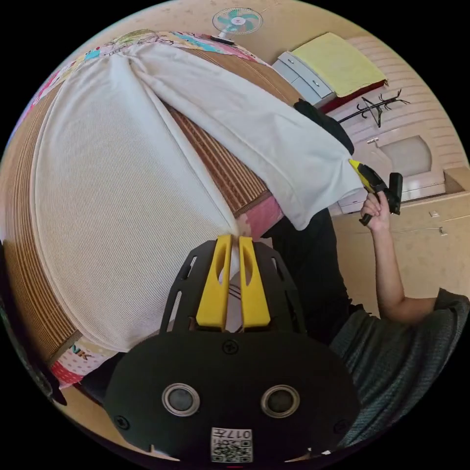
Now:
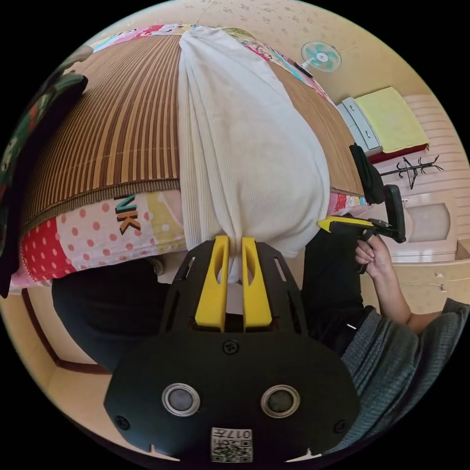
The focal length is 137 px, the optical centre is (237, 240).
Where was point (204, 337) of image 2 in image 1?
on the gripper
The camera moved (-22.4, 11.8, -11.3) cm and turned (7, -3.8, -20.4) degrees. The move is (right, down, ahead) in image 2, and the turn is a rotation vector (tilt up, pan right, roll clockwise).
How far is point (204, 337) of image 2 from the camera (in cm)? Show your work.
Same point in image 1: it moves with the camera, so can't triangulate
Estimated depth ≈ 4.9 cm
